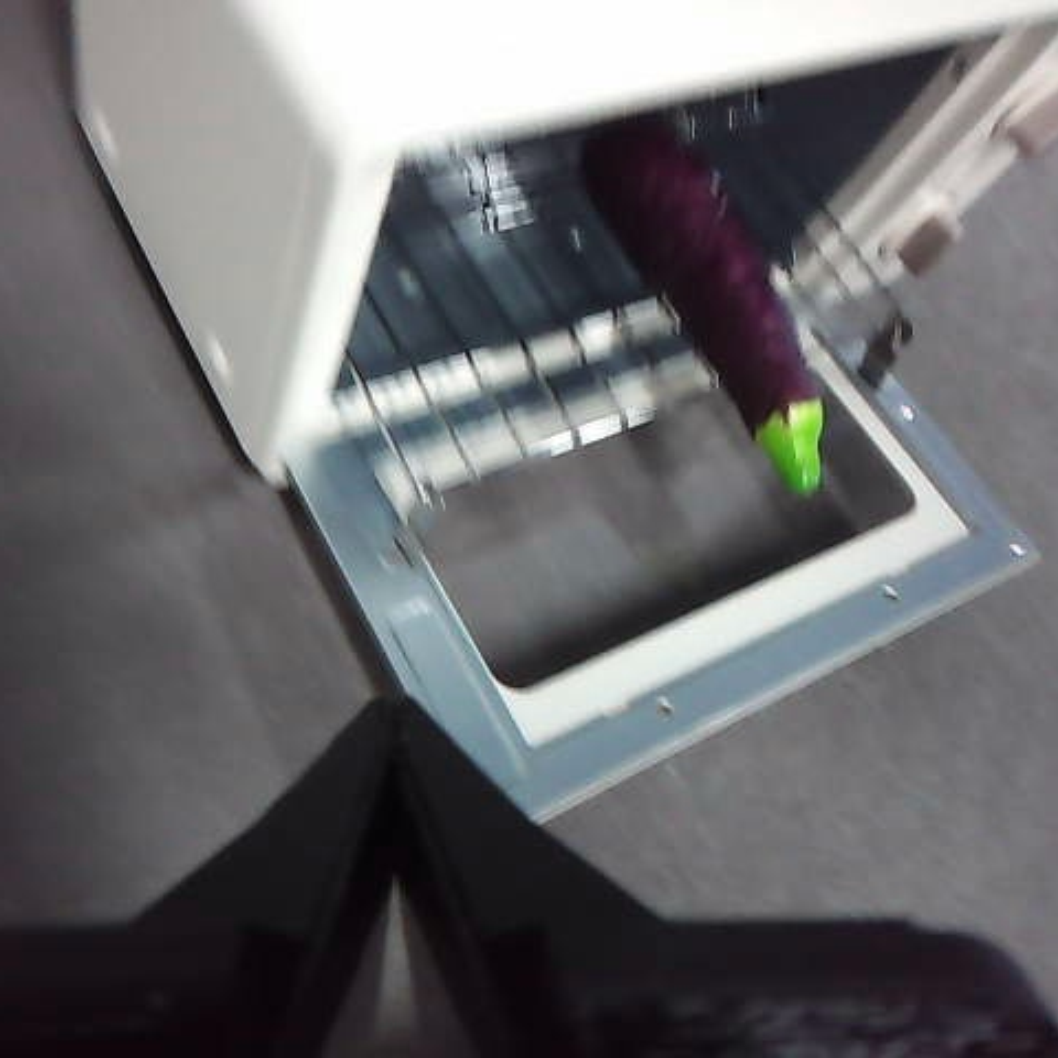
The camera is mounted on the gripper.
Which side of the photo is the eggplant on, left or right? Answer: right
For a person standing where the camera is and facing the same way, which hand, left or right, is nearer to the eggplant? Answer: right
